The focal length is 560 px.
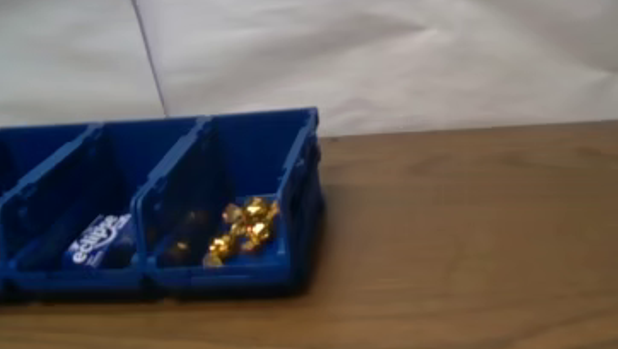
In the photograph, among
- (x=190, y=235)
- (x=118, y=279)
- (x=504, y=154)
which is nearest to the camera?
(x=118, y=279)

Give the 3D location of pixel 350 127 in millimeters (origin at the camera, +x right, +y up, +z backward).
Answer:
(47, 51, -613)

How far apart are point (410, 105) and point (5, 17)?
1.377 ft

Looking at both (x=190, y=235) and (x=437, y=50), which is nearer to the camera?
(x=190, y=235)

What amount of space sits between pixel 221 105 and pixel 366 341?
13.55 inches

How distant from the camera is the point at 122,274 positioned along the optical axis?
0.39 meters

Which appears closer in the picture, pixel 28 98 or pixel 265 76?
pixel 265 76

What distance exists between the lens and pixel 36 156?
53.2cm

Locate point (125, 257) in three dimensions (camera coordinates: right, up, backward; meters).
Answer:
(-0.135, -0.063, -0.434)

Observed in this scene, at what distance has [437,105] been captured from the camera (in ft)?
1.91

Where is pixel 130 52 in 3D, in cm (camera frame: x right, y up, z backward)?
(-17.8, 12.3, -60.3)

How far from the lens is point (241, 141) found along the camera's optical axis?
1.656ft

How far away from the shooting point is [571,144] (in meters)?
0.54

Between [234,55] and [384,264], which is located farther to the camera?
[234,55]

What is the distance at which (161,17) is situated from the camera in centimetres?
57.8

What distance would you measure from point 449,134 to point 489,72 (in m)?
0.08

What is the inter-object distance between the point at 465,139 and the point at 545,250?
213 mm

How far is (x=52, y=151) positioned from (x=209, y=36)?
0.591 ft

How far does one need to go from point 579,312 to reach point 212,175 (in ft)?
0.99

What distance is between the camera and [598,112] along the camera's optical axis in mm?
562

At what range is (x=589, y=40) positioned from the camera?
52.8 cm

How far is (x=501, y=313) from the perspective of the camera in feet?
1.13

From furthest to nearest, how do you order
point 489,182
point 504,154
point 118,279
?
1. point 504,154
2. point 489,182
3. point 118,279
